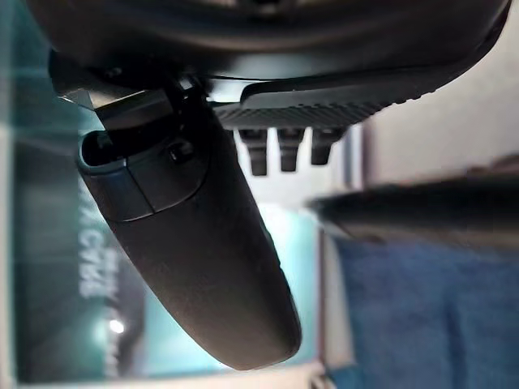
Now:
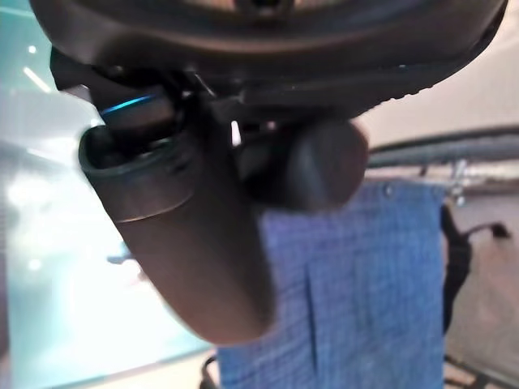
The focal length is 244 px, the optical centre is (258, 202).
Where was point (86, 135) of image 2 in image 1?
on the gripper
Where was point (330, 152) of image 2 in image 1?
moved
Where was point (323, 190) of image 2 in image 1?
moved
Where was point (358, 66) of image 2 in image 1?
on the gripper
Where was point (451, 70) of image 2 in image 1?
on the gripper
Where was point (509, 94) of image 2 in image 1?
out of view
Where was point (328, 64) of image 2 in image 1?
on the gripper
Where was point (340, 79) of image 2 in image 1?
on the gripper
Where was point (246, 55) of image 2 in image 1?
on the gripper
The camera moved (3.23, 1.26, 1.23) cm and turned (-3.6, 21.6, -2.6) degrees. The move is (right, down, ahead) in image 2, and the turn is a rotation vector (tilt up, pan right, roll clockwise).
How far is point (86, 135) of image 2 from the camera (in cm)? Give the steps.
Same point in image 1: it moves with the camera, so can't triangulate
Depth ≈ 5.8 cm
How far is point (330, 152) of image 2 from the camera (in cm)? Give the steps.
Same point in image 1: it moved, so can't triangulate
Depth ≈ 7.4 cm
